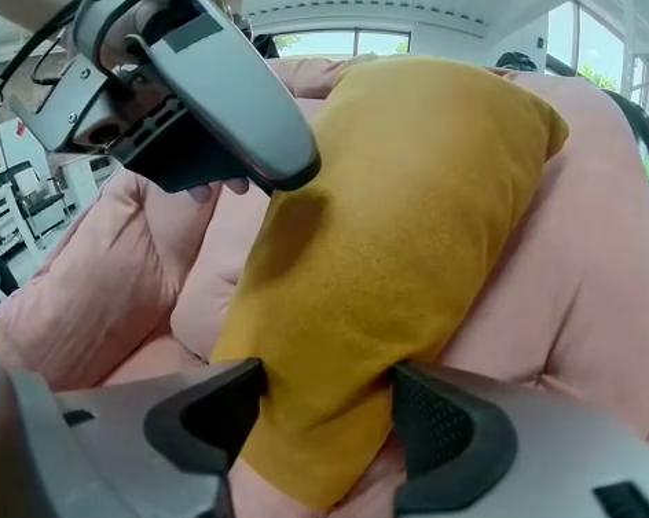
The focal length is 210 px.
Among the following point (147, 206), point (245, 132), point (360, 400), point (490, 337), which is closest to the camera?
point (245, 132)

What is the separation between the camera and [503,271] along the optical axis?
0.115m

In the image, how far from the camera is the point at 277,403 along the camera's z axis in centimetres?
8.6

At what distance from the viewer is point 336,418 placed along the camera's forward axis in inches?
3.19

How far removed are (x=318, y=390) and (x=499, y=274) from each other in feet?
0.441

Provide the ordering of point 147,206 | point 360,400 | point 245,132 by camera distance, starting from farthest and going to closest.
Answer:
point 147,206 > point 360,400 > point 245,132

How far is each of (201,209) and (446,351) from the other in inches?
14.32

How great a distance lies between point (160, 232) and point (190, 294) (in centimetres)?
11.1

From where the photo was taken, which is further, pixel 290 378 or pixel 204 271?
pixel 204 271

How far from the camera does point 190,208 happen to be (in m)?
0.291

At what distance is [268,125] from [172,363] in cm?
36.9

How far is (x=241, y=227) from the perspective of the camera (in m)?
0.295

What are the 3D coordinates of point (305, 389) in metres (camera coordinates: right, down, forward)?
(-0.008, 0.056, 0.080)

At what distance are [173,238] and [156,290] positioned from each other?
90 millimetres

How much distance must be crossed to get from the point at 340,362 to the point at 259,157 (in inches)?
3.38

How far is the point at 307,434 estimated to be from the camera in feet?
0.269

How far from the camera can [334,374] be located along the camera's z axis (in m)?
0.081

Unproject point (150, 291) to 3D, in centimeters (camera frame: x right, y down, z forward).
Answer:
(-27.4, 5.2, 26.9)

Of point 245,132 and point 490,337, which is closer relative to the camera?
point 245,132

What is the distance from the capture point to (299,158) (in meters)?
0.066

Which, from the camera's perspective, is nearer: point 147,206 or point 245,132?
point 245,132

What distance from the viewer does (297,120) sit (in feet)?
0.205

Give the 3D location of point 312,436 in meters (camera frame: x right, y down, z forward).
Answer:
(-0.005, 0.085, 0.082)
